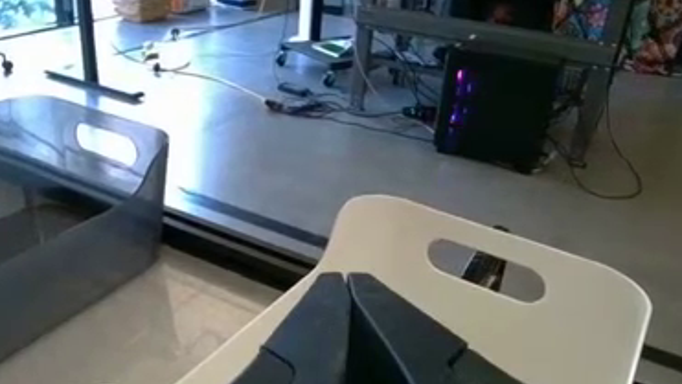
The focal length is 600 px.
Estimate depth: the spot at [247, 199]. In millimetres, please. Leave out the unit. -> 2289
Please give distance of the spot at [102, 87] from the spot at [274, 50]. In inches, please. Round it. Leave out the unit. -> 54
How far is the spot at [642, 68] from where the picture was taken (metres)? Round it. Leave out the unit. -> 4.76
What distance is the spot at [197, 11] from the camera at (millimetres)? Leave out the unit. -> 5179
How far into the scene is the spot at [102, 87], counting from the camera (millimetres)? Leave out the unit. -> 3298
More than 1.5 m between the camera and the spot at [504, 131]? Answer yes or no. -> yes
